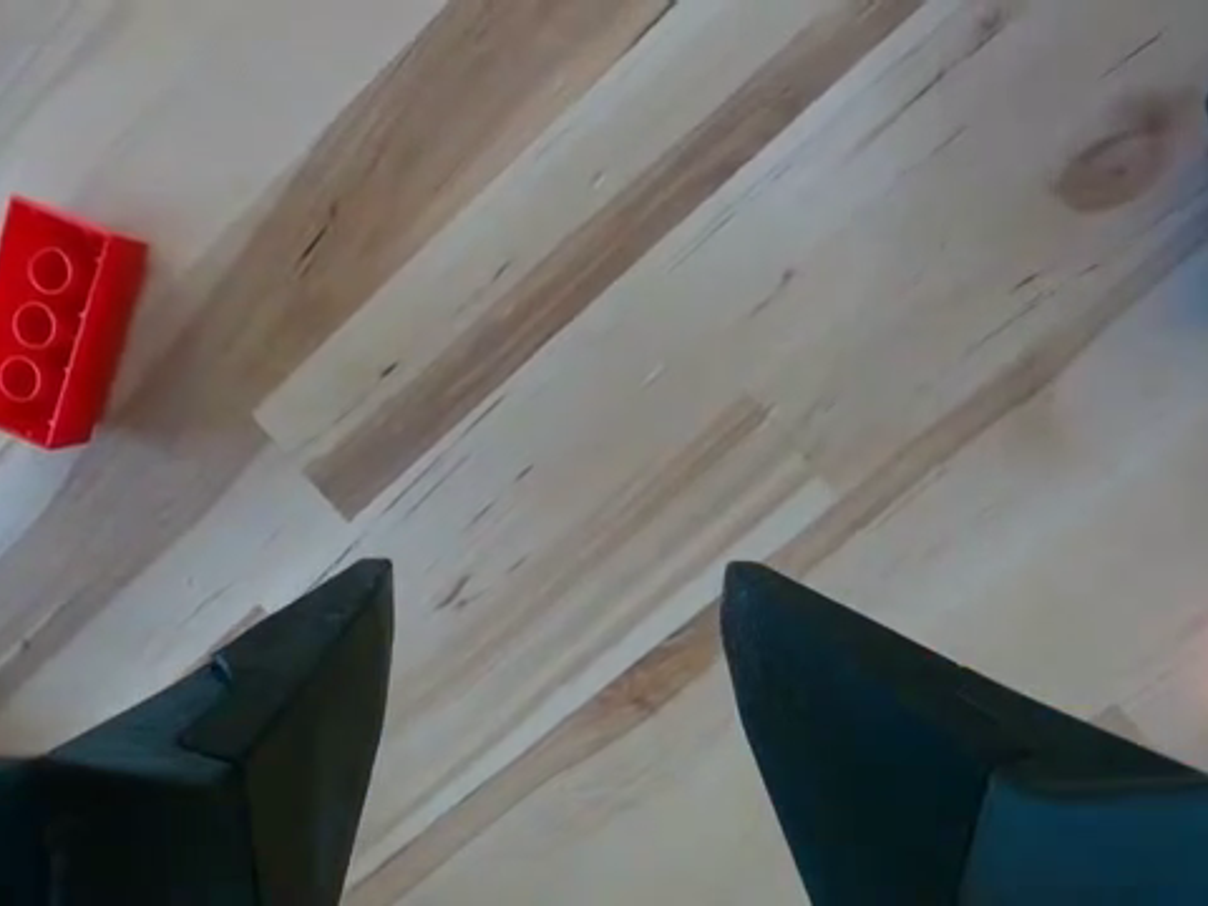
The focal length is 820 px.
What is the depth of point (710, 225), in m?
0.226
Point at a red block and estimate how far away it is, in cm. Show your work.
Pixel: (66, 278)
Endpoints: (18, 437), (81, 222)
Span in pixels = sqrt((81 - 18)**2 + (437 - 222)**2) = 224 px
Real span ~ 6.4 cm
Distance = focal length * real span / span in pixels = 820 * 6.4 / 224 = 23.4 cm
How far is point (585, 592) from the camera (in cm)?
24.4
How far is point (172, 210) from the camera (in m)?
0.241
